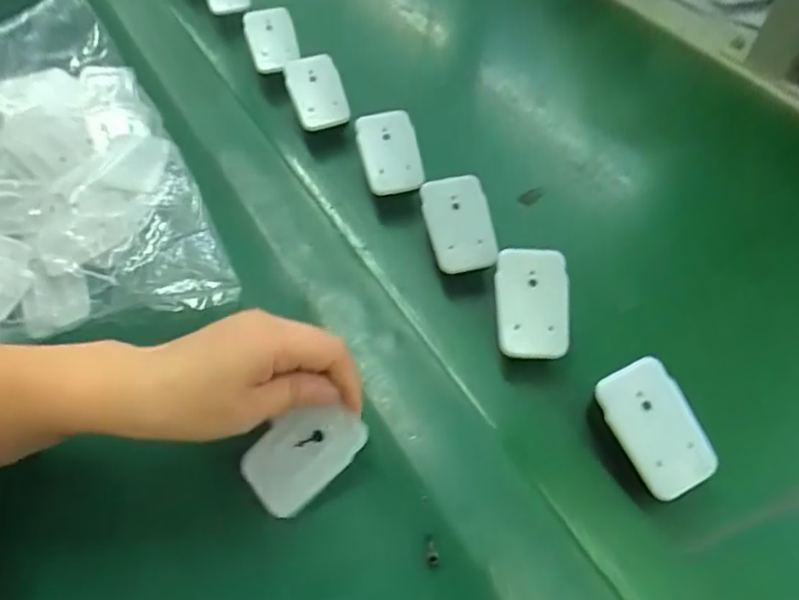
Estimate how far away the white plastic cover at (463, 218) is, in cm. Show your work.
Opposite edges: (447, 178), (470, 271)
Physical size ≈ 6.5 cm
Apparent size = √((470 − 447)² + (271 − 178)²) = 96 px
Focal length ≈ 570 px
Distance = focal length × physical size ÷ apparent size = 570 × 6.5 ÷ 96 = 38.6 cm
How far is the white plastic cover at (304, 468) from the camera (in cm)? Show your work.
Opposite edges: (264, 508), (359, 414)
Physical size ≈ 7.4 cm
Apparent size = √((359 − 264)² + (508 − 414)²) = 134 px
Distance = focal length × physical size ÷ apparent size = 570 × 7.4 ÷ 134 = 31.5 cm
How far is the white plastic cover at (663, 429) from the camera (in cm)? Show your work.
Opposite edges: (621, 368), (694, 488)
Physical size ≈ 7.5 cm
Apparent size = √((694 − 621)² + (488 − 368)²) = 140 px
Distance = focal length × physical size ÷ apparent size = 570 × 7.5 ÷ 140 = 30.5 cm
